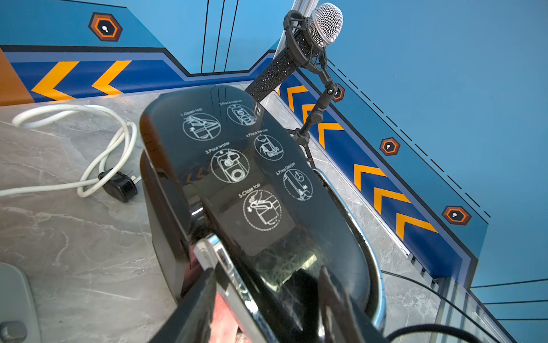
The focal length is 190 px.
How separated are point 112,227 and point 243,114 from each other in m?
0.266

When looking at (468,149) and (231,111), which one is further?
(468,149)

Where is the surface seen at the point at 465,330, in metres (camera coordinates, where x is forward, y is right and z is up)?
(0.403, 0.416, -0.318)

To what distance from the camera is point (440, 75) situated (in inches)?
15.27

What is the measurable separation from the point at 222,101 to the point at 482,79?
0.478m

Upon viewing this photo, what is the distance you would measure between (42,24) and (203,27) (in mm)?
264

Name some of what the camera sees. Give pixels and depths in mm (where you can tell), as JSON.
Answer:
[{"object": "white cable", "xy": [67, 106]}, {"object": "black machine", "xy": [237, 178], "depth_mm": 115}]

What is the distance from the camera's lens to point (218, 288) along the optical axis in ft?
0.304

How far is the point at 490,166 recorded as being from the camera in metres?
0.372

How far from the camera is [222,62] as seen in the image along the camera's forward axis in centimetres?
53.3

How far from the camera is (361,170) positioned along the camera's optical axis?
1.865ft

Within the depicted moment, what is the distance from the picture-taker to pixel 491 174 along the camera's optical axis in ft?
1.225

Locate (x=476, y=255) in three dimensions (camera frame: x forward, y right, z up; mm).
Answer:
(427, 465, -182)

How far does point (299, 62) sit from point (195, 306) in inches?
12.86

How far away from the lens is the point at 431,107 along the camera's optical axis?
1.351 ft

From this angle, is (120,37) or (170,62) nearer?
(120,37)

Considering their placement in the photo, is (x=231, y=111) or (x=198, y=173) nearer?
(x=198, y=173)

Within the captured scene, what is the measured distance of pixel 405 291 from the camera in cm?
40.4
